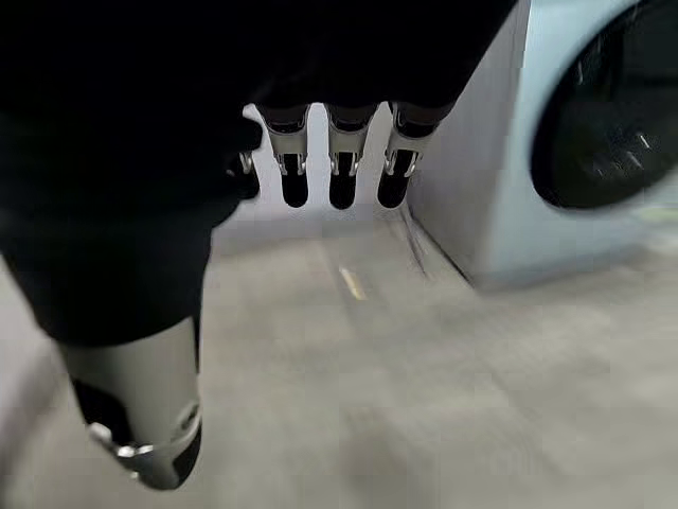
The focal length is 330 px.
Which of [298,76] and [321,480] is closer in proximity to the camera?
[298,76]

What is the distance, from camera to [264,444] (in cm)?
61.4

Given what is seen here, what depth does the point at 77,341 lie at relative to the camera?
82 mm

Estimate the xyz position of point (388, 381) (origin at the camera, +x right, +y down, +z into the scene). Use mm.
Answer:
(135, 227, 682)

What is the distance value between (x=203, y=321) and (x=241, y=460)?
1.234ft

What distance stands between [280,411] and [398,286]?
426 millimetres

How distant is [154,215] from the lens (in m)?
0.050

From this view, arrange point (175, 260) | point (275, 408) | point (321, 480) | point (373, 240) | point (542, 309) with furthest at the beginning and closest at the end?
point (373, 240) → point (542, 309) → point (275, 408) → point (321, 480) → point (175, 260)

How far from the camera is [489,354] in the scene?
0.701 metres

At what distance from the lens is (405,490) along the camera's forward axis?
527 millimetres

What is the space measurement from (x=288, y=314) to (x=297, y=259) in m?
0.209

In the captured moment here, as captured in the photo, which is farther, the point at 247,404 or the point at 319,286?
the point at 319,286

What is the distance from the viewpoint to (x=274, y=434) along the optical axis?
0.627 m

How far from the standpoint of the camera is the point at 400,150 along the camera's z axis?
162mm

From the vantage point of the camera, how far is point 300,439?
0.614 metres

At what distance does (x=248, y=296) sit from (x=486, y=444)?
63.6 centimetres

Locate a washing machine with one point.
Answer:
(593, 137)

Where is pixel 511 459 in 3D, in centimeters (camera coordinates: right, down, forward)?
(30.7, 30.8, 54.2)
